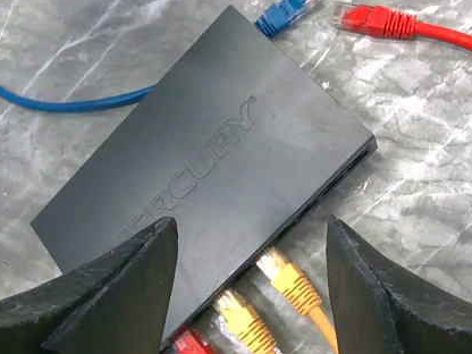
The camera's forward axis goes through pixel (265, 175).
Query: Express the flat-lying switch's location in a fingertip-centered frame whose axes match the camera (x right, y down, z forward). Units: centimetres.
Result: (-2.5, -2.3, 6.8)
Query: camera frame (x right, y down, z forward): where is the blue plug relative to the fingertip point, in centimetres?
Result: (1.8, -10.8, 9.3)
